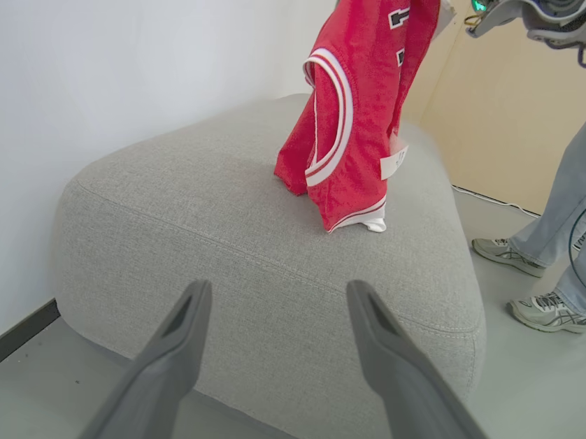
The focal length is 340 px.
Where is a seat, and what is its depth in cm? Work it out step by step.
Position in the image: (231, 230)
Edges: (94, 162), (485, 343)
Size in the image = sqrt((485 - 94)^2 + (343 - 162)^2) = 431 px
Real size ≈ 48.6 cm
Distance = focal length * real size / size in the image = 340 * 48.6 / 431 = 38.3 cm
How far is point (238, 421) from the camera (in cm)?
51.4
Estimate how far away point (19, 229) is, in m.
0.457
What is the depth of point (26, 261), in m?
0.488
